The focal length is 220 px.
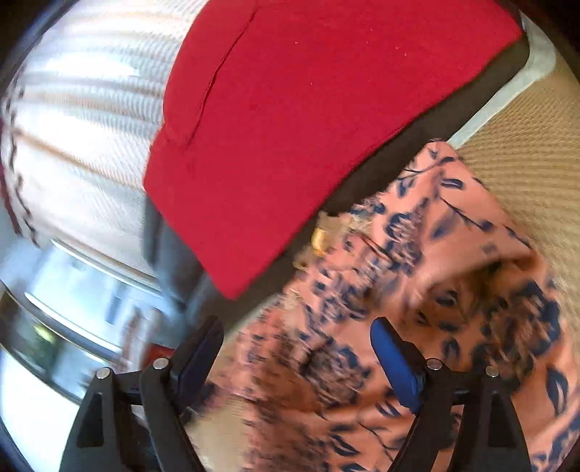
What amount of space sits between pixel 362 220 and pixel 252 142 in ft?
0.732

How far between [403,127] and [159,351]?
3.641 ft

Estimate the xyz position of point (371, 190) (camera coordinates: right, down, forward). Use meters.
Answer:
(0.107, -0.080, 0.279)

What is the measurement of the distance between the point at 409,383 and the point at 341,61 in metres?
0.334

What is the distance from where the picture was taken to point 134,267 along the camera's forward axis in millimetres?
1144

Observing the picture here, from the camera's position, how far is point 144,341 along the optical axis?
28.21 inches

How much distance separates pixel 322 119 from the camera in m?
0.269

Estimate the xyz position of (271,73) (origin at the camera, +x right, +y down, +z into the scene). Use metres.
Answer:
(-0.029, -0.270, 0.262)

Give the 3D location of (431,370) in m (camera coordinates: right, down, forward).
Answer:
(0.052, 0.044, 0.062)

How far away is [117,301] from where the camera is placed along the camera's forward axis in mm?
1083

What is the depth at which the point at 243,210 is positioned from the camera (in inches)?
16.42

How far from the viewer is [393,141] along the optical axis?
0.242 meters

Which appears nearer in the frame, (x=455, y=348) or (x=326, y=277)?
(x=455, y=348)

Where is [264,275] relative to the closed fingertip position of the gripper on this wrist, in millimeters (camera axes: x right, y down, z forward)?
(-58, 16, 356)

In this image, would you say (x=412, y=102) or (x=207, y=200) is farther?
(x=207, y=200)

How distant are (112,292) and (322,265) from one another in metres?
1.440

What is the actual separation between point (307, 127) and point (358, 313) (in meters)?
0.251

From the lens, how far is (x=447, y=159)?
6.35 inches

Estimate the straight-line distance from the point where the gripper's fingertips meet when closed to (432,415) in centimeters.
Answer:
9.6

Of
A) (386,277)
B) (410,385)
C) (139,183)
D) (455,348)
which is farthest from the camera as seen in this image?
(139,183)

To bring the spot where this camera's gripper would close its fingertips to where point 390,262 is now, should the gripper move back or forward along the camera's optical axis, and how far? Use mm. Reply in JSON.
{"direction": "forward", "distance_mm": 72}

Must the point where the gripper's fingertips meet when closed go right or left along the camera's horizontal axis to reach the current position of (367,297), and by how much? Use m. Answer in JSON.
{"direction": "right", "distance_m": 0.075}

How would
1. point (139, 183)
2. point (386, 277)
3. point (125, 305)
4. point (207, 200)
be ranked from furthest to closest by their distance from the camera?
point (125, 305) > point (139, 183) > point (207, 200) > point (386, 277)

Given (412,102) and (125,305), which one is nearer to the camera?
(412,102)

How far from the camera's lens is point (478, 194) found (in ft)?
0.410

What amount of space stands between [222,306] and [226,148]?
45.9 cm

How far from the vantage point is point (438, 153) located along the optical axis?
0.174 m
